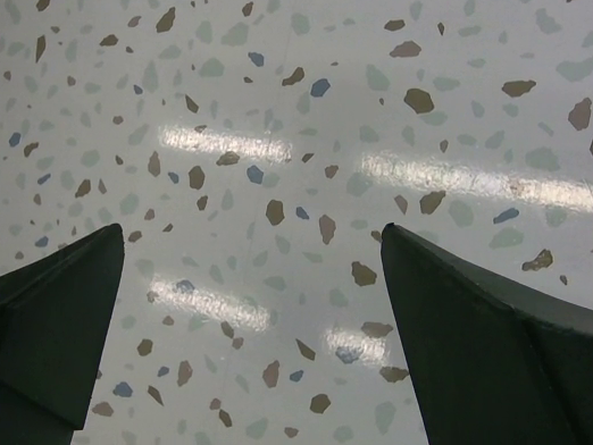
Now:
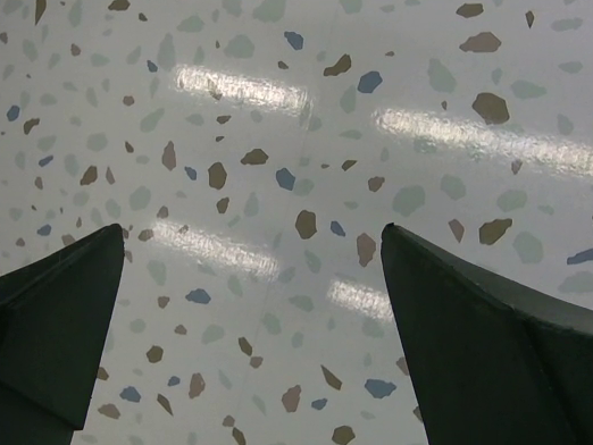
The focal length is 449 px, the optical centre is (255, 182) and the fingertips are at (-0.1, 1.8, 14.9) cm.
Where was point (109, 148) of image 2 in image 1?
[101, 162]
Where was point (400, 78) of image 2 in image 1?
[344, 83]
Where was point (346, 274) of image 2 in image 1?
[312, 253]
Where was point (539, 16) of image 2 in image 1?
[447, 26]
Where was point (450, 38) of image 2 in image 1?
[381, 47]
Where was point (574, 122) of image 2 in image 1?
[484, 106]
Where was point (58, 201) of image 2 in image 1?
[55, 214]
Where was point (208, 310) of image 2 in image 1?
[192, 299]
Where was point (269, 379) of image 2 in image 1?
[250, 358]
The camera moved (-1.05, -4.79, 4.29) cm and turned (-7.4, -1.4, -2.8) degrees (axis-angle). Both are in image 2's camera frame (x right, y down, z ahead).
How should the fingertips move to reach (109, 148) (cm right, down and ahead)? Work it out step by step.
Match in image 1: (101, 162)
Lens distortion: small
Without the rotation = (101, 162) rotated by (7.4, 1.4, 2.8) degrees = (114, 96)
Parallax in y = 96 - 148 = -52 px
Pixels from centre = 96 - 182 = -86 px
Depth = (focal length · move down - pixels from centre · move ahead) / parallax = (449 · (-4.79) - (-86) · 4.29) / (-52) = (-2150.71 - (-368.94)) / (-52) = -1781.77 / (-52) = 34.3 cm
Right of the camera = (x - centre x) · depth / focal length = (109 - 255) · 34.3 / 449 = -11.2 cm
Down from the camera = (y - centre y) · depth / focal length = (148 - 182) · 34.3 / 449 = -2.6 cm
Offset = (right, down, depth) - fingertips = (-11.2, -2.6, 34.3) - (-0.1, 1.8, 14.9) = (-11.1, -4.4, 19.4) cm
Would closing now pinch that exact spot? no
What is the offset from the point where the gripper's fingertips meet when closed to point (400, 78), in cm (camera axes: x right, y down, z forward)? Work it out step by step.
Match in image 1: (344, 83)
Lens distortion: small
Without the rotation = (344, 83) rotated by (7.4, 1.4, 2.8) degrees = (365, 24)
Parallax in y = 24 - 78 = -54 px
Pixels from centre = 24 - 182 = -158 px
Depth = (focal length · move down - pixels from centre · move ahead) / parallax = (449 · (-4.79) - (-158) · 4.29) / (-54) = (-2150.71 - (-677.82)) / (-54) = -1472.89 / (-54) = 27.3 cm
Right of the camera = (x - centre x) · depth / focal length = (400 - 255) · 27.3 / 449 = 8.8 cm
Down from the camera = (y - centre y) · depth / focal length = (78 - 182) · 27.3 / 449 = -6.3 cm
Offset = (right, down, depth) - fingertips = (8.8, -6.3, 27.3) - (-0.1, 1.8, 14.9) = (8.9, -8.1, 12.4) cm
Would closing now pinch that exact spot? no
